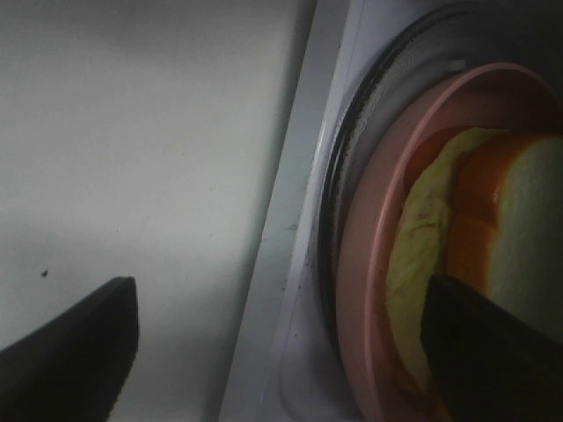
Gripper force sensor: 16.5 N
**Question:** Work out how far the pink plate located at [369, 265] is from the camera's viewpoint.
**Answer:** ~17.4 centimetres

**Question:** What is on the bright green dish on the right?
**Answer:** The dish is pink, not green, and it holds what looks like a sandwich.

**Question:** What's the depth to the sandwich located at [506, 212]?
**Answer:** ~19.6 centimetres

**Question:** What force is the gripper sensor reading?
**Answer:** The gripper force sensor reads 16.5 N.

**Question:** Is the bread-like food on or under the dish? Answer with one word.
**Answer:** On

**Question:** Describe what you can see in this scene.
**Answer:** A pink dish holding what looks like a sandwich sits on the right, over a round, clear, glass-like piece. A plain pale grey surface with a few dark specks fills the left side. Two dark, blurry gripper fingers show at the bottom.

